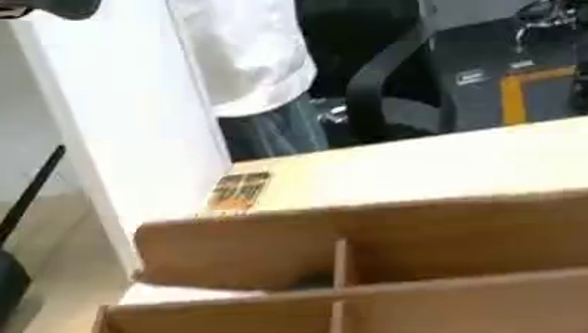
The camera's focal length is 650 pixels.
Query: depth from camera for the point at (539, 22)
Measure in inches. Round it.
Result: That's 99 in.
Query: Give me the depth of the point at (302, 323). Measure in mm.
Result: About 241 mm from the camera.
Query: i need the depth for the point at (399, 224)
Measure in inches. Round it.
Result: I'd say 10 in.
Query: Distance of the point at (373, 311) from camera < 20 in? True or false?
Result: true
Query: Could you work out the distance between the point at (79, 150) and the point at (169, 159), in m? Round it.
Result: I get 0.10 m.
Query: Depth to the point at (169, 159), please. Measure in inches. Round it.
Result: The point at (169, 159) sits about 19 in away.
